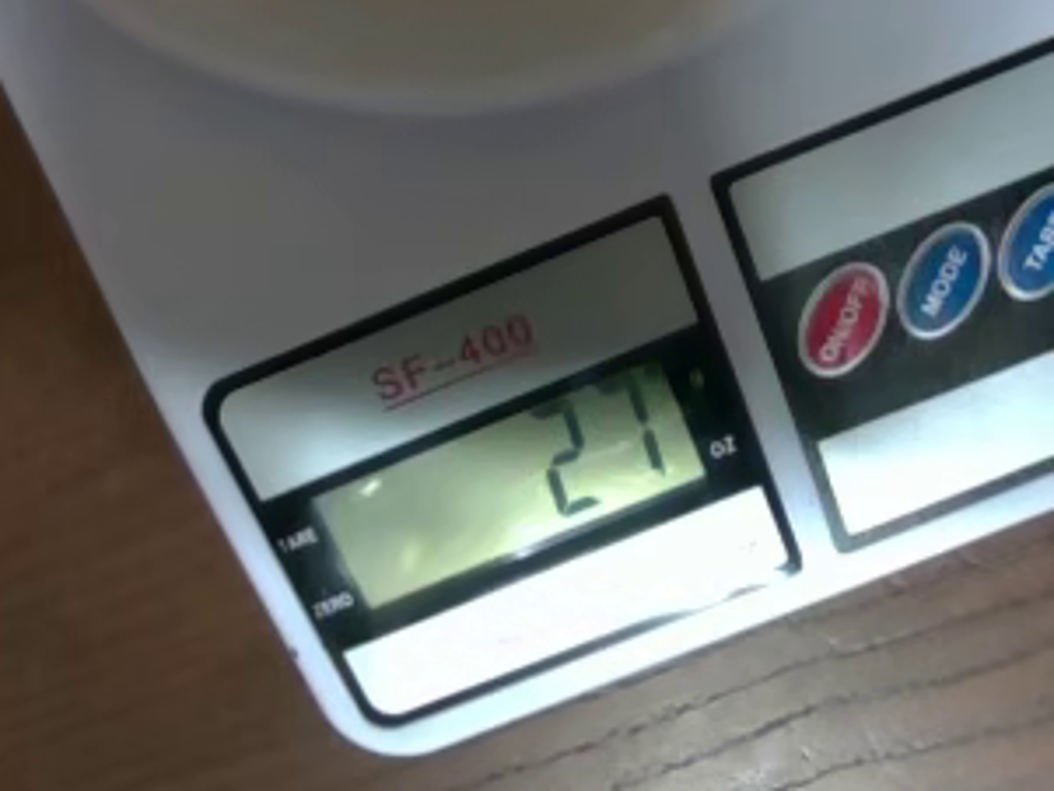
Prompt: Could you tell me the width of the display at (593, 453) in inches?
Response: 0.7

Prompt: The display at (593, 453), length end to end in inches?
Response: 2.0

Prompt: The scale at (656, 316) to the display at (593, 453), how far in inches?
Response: 0.8

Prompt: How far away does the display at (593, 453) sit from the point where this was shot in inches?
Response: 6.2

